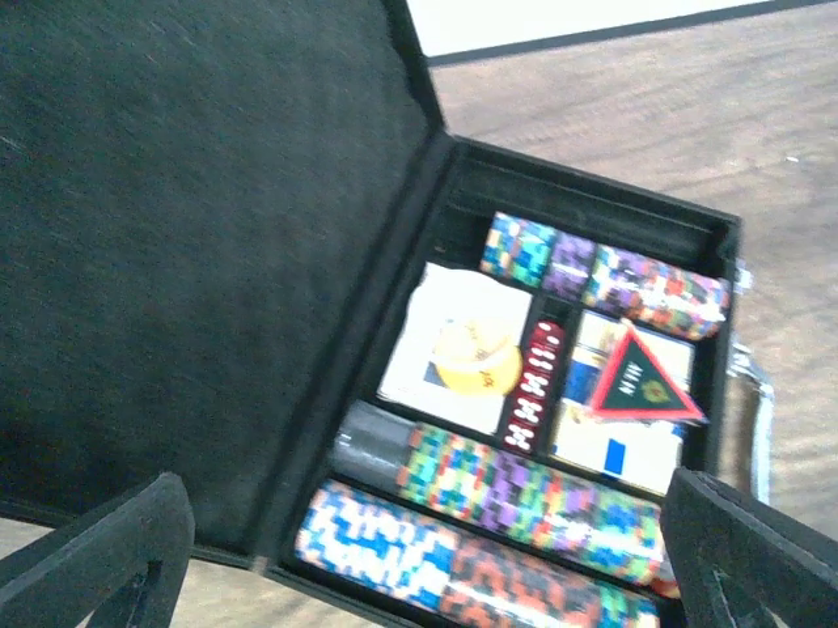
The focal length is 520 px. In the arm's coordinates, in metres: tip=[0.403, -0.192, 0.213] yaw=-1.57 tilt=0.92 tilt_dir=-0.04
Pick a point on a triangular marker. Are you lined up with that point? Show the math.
Triangular marker: at (635, 391)
Where the gripper would land, going straight down: (413, 552)
Offset right in the image ≈ 0.118 m
Offset up in the image ≈ 0.077 m
Image right, in the arm's axes = (cos(yaw), sin(yaw)) = (cos(-1.57), sin(-1.57)) = (0.001, -1.000)
Image up, in the arm's axes = (-sin(yaw), cos(yaw)) = (1.000, 0.001)
Move = offset right * image right + offset up * image up = 0.118 * (0.001, -1.000) + 0.077 * (1.000, 0.001) = (0.077, -0.118) m
New position = tip + move = (0.403, -0.192) + (0.077, -0.118) = (0.480, -0.310) m
Distance to move = sqrt(0.077^2 + (-0.118)^2) = 0.141 m
Lined up (within 0.02 m)? 0.141 >= 0.02, so no
